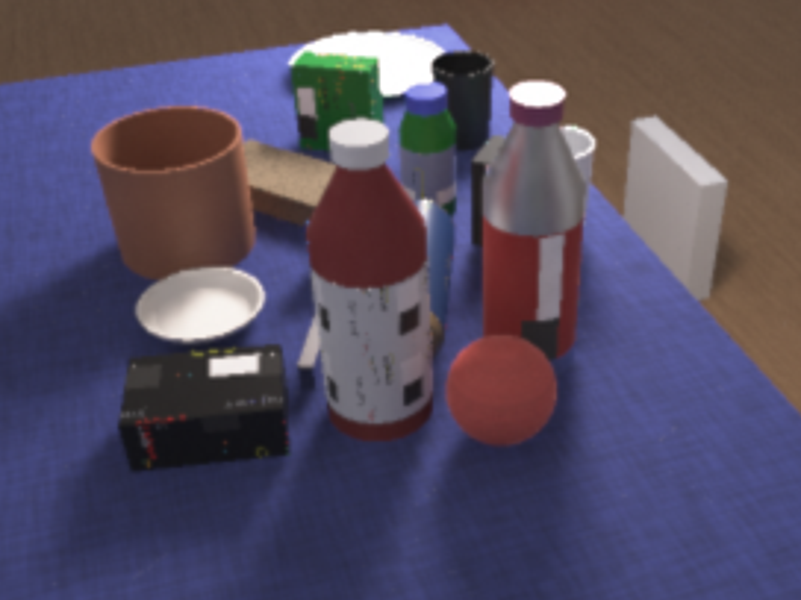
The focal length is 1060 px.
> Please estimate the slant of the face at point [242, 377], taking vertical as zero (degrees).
90
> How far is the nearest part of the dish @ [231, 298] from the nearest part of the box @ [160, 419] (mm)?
45
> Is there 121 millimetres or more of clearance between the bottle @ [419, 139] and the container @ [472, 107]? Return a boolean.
false
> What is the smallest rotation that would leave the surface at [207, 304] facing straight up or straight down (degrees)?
0
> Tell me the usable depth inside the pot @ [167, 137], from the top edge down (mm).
86
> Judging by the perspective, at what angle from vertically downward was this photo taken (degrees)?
55
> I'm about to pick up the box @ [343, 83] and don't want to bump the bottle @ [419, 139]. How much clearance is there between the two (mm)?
82
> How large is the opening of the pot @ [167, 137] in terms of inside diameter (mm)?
97
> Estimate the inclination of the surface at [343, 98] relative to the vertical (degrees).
0
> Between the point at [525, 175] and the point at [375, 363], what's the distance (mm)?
135
